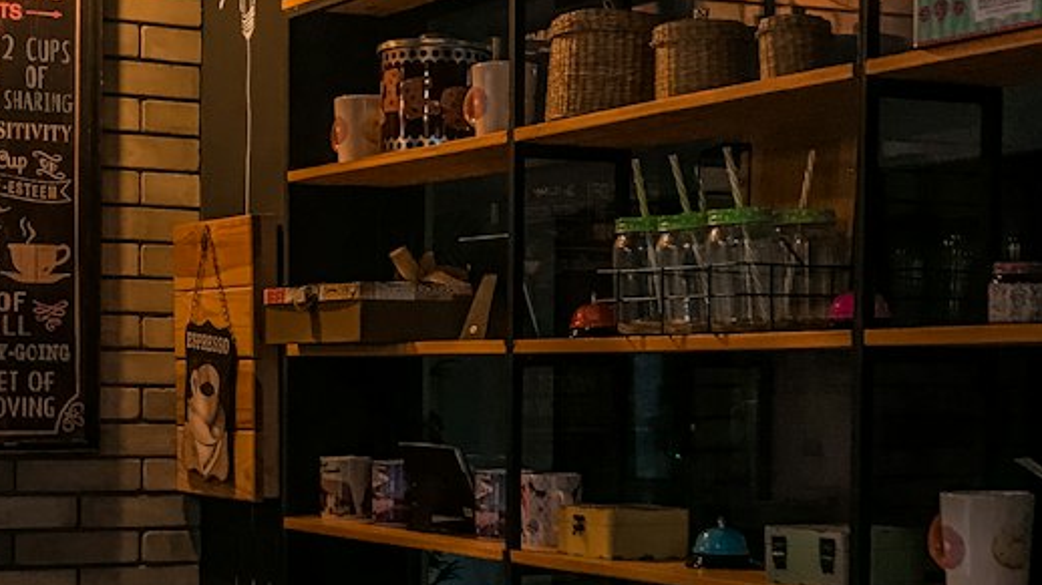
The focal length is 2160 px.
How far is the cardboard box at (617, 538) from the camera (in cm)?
306.4
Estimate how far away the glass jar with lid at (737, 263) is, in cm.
281.4
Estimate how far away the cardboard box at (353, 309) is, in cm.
358.0
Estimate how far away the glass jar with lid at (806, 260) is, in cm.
280.1
